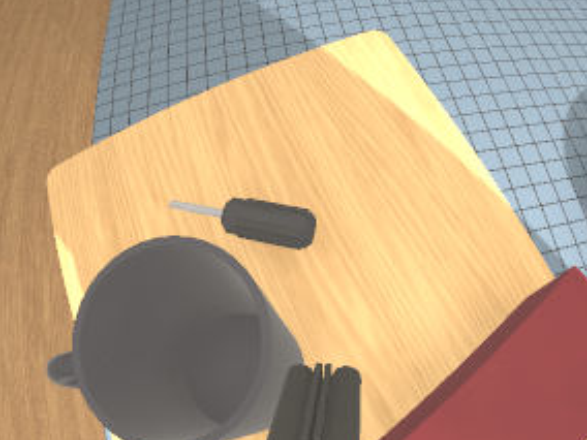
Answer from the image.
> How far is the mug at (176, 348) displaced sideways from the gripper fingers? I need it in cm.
That's 8.3 centimeters to the left.
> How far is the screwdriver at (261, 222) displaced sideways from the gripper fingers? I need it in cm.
That's 4.4 centimeters to the left.
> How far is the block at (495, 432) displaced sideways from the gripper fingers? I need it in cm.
That's 6.2 centimeters to the right.
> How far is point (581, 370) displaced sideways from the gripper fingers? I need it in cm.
That's 10.3 centimeters to the right.
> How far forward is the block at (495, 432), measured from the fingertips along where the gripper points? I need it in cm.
Approx. 3.6 centimeters.
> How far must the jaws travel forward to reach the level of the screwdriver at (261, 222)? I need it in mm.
Roughly 127 millimeters ahead of the tips.
